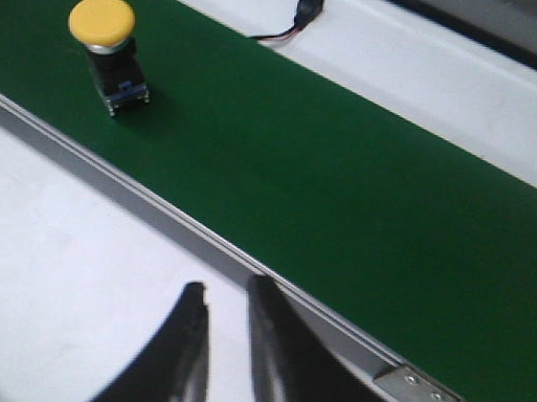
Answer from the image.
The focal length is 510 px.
gripper to the yellow button: go left or go right?
A) right
B) left
Answer: B
Does the green conveyor belt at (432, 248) lie on the left-hand or right-hand side of the gripper?
A) right
B) left
Answer: A
Estimate how far from the lens the green conveyor belt is.
A) 12.5 inches
B) 22.0 inches
Answer: A
Would the yellow button remain out ahead of the end effector after it moves 4 inches forward?
A) Yes
B) No
Answer: A
